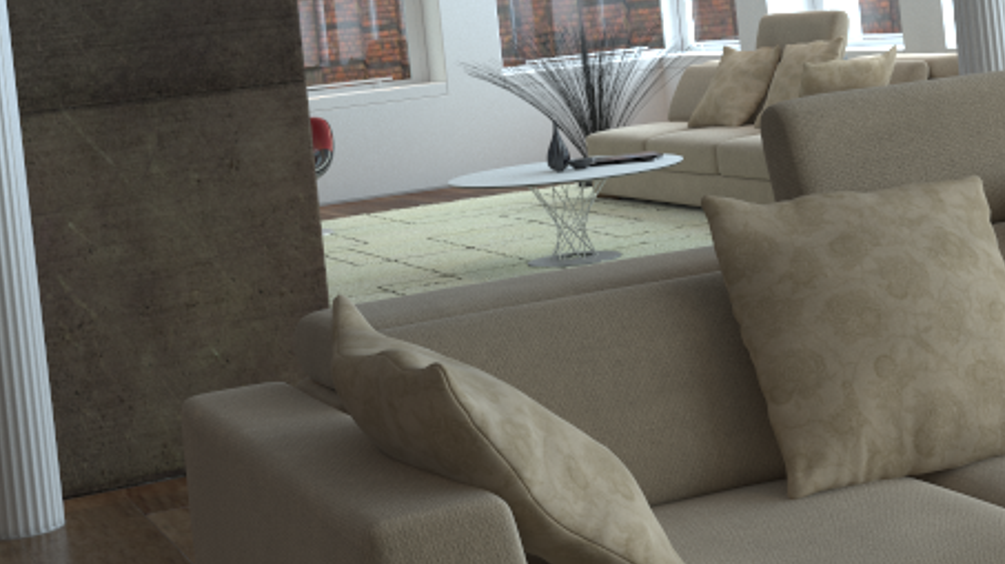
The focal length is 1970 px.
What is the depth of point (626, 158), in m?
8.618
